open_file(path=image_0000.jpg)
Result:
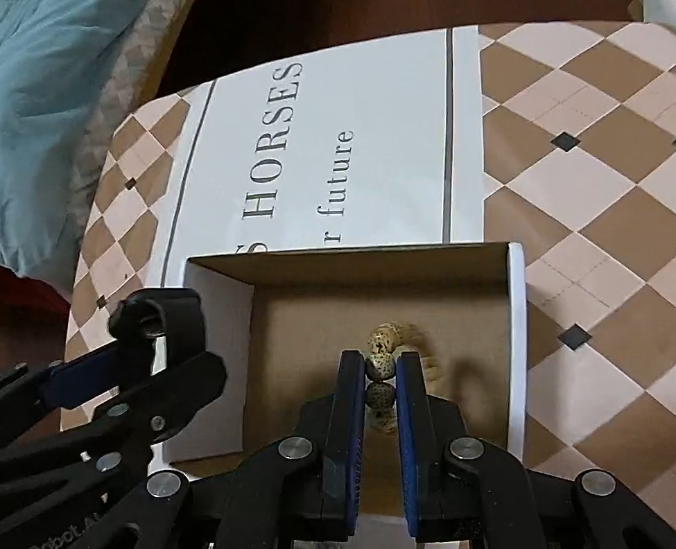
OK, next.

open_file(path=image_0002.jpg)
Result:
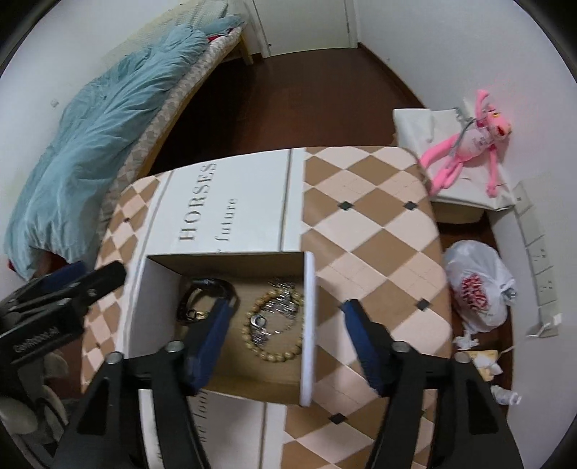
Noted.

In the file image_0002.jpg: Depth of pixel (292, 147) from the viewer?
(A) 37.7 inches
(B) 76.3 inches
A
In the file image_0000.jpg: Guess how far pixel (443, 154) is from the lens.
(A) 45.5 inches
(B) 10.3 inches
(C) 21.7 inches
B
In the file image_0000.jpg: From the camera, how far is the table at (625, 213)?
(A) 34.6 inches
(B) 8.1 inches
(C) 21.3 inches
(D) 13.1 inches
B
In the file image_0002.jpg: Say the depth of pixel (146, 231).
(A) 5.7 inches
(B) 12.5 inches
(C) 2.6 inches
B
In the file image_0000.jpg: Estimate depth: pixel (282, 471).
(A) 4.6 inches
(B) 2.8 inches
B
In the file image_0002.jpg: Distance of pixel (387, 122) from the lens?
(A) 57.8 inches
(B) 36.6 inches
B
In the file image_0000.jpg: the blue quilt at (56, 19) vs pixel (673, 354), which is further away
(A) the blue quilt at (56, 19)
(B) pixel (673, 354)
A
